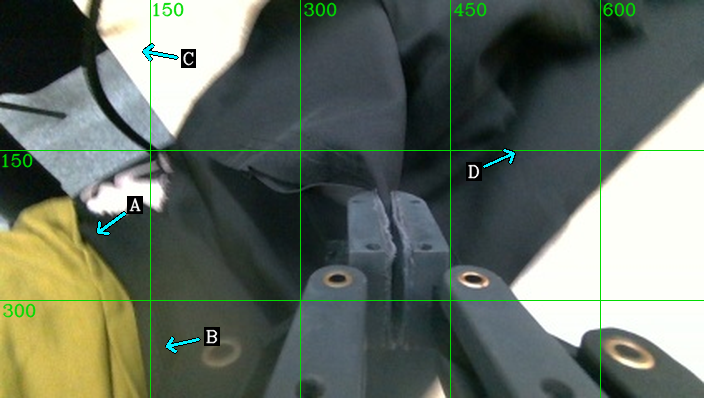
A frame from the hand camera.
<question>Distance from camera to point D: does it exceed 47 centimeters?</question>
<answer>No</answer>
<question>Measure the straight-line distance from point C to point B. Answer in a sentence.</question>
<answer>Taking depth into account, point C and point B are 22 centimeters apart.</answer>
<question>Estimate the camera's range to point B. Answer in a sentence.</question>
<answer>Point B lies at roughly 20 centimeters from the camera.</answer>
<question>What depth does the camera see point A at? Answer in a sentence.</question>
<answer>Point A lies at roughly 25 centimeters from the camera.</answer>
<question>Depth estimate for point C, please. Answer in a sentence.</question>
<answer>Point C is at a depth of 28 centimeters.</answer>
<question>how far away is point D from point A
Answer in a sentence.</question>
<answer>A straight line from point A to point D would be 28 centimeters long.</answer>
